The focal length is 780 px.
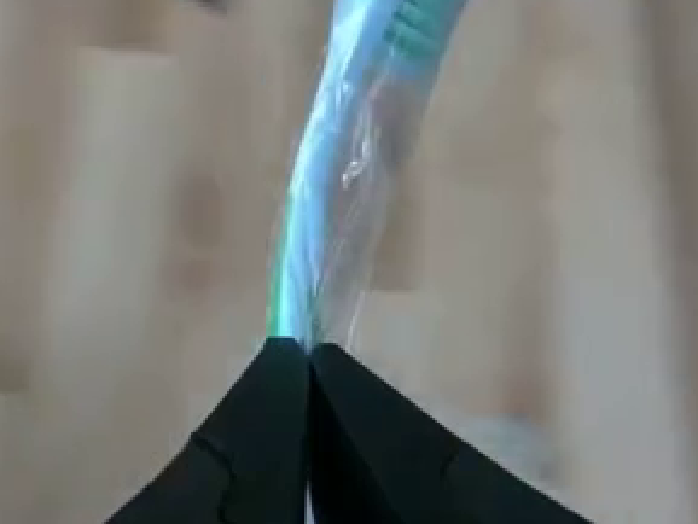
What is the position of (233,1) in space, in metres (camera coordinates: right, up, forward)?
(-0.049, 0.108, 0.319)

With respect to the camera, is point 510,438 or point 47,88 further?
point 47,88

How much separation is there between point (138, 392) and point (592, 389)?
0.507ft

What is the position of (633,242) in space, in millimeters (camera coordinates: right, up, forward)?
(99, 7, 293)

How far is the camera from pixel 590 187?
0.980 feet

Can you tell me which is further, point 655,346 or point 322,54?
point 322,54

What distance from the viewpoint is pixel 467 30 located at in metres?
0.317

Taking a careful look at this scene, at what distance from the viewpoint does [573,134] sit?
1.000 feet

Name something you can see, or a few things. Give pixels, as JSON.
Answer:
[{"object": "wrapped toothbrush", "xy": [361, 102]}]

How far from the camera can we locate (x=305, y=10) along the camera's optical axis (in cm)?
31.8

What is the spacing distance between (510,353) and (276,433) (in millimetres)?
212

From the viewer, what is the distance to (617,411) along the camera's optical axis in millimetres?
275

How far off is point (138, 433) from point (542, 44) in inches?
8.33

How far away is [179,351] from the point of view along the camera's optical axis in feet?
0.899

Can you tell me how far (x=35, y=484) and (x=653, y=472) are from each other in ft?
0.674

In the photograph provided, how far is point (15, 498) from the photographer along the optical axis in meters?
0.256

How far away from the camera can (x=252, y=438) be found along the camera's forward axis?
7.6 centimetres

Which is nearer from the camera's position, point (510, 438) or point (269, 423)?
point (269, 423)
